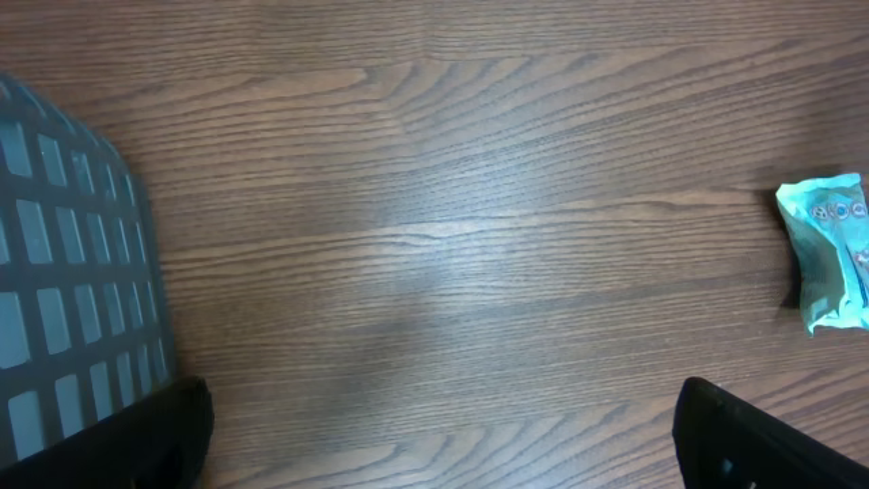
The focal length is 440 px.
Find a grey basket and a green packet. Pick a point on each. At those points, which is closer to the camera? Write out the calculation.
Grey basket: pixel (86, 332), depth: about 20.3 cm
Green packet: pixel (822, 203), depth: about 35.2 cm
Compare the depths: 20.3 < 35.2
Answer: grey basket
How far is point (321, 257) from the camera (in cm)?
32.7
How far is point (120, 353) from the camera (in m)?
0.23
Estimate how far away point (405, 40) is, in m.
0.34
